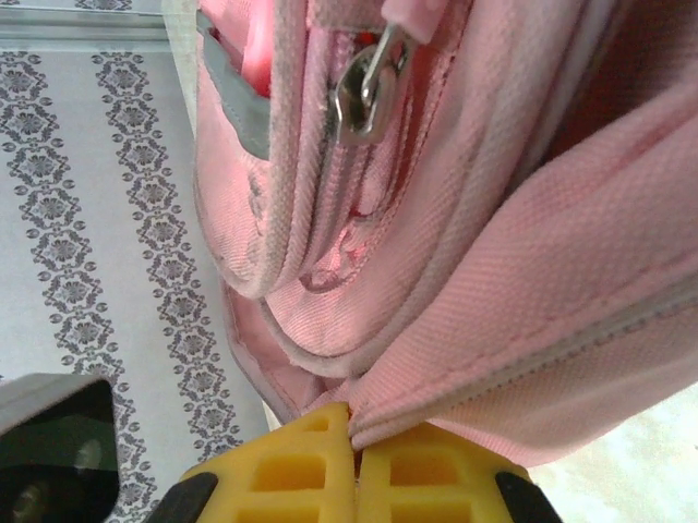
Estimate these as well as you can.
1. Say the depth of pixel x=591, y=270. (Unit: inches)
2.4in.
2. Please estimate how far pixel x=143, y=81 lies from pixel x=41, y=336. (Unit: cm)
40.2cm.
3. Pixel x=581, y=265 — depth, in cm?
6.1cm.
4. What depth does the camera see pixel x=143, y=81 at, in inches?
25.9in.
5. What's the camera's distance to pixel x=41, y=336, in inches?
22.4in.
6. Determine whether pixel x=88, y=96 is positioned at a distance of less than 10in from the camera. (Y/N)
N.
